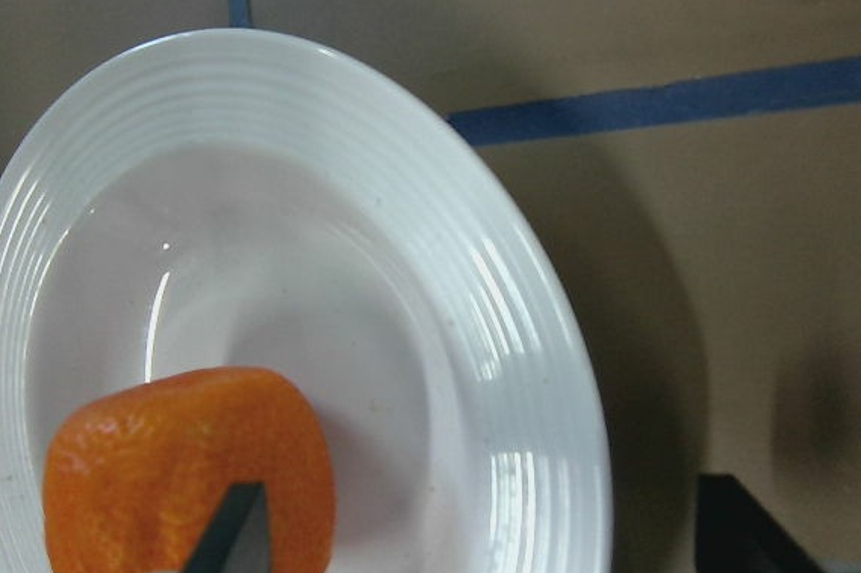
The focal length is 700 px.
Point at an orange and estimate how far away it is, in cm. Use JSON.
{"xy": [141, 463], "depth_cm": 16.1}
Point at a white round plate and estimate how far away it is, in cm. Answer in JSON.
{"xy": [232, 198], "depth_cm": 20.6}
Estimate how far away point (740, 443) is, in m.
0.163
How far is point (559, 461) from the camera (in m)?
0.152
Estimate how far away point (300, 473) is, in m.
0.177
